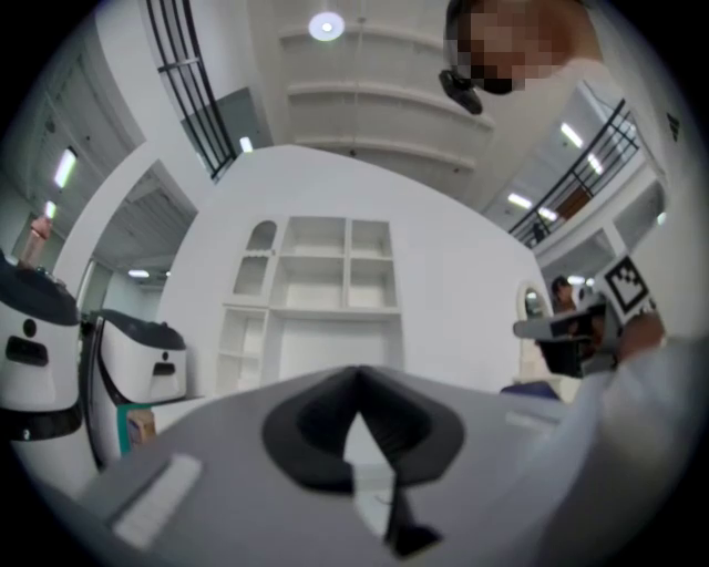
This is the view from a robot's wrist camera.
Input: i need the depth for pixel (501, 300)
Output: 117.8 cm
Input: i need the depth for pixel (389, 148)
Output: 392.9 cm
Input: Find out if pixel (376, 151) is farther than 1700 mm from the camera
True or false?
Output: true
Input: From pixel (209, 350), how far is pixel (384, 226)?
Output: 147.4 cm
